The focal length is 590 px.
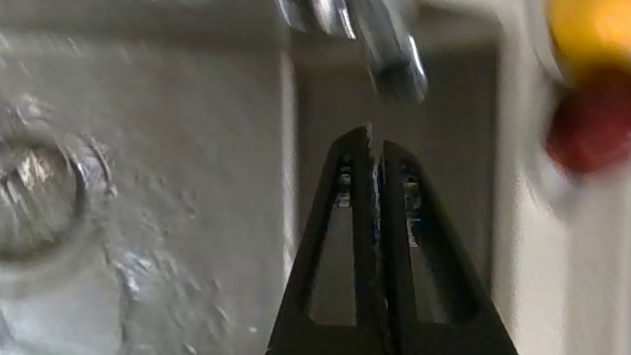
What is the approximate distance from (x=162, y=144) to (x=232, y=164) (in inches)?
2.92

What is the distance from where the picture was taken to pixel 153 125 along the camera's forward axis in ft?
1.52

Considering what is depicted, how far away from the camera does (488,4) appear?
1.338 feet

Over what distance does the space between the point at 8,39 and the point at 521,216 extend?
386 mm

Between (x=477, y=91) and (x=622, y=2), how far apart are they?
4.56 inches

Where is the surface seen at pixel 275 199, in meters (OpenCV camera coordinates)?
(-0.037, 0.020, 0.560)

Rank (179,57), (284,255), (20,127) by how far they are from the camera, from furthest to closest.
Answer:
1. (284,255)
2. (179,57)
3. (20,127)

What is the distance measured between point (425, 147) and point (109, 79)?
24.5cm

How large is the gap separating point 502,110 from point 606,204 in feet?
0.44

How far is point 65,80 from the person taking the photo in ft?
1.34

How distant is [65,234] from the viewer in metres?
0.42

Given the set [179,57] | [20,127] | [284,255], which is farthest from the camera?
[284,255]

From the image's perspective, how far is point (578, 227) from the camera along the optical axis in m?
0.48

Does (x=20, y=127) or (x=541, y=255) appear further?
(x=541, y=255)

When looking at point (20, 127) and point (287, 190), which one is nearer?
point (20, 127)

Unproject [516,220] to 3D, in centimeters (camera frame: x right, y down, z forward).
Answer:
(15.3, 3.2, 44.4)

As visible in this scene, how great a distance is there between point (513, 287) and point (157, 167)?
0.29 metres

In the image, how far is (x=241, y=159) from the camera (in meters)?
0.53

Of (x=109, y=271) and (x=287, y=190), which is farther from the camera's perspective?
(x=287, y=190)

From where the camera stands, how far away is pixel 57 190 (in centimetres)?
41.1

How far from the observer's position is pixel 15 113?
38.6 centimetres

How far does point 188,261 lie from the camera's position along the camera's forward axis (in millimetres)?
496

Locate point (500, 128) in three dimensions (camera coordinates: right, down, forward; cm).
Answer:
(13.4, -3.5, 42.4)
